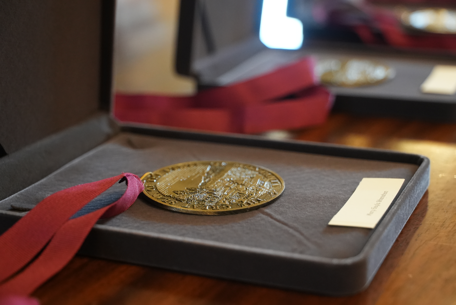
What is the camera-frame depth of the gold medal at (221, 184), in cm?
45.5
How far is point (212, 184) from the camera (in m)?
0.454
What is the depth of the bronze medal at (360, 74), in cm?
68.8
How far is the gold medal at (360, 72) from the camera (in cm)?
68.8
